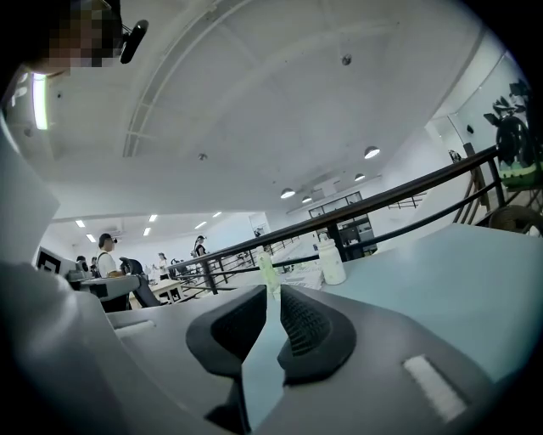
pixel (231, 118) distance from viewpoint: 92.3 inches.
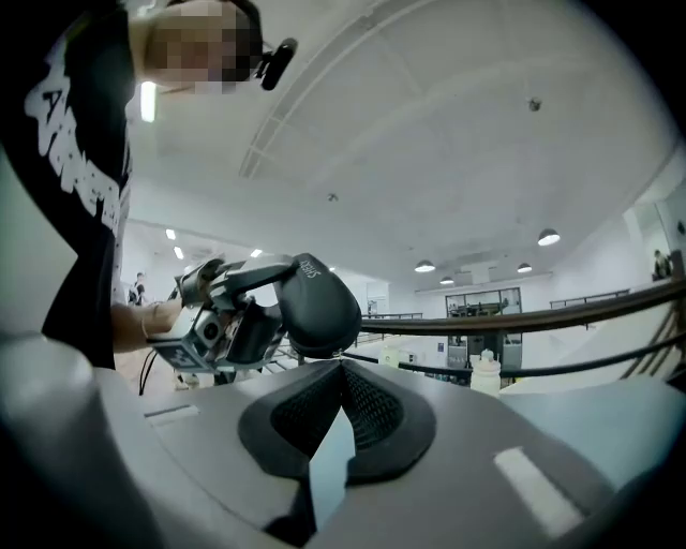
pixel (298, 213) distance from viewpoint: 132.6 inches.
